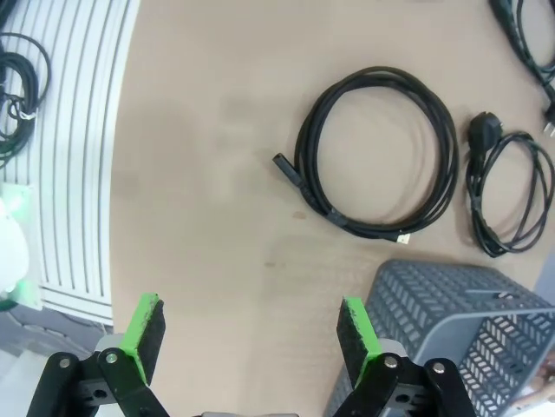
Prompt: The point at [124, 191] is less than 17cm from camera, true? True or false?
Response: False

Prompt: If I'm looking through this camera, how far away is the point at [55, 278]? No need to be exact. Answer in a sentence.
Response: It's 45cm away.

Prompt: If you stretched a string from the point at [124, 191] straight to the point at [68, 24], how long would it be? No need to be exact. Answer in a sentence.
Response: The distance is about 32cm.

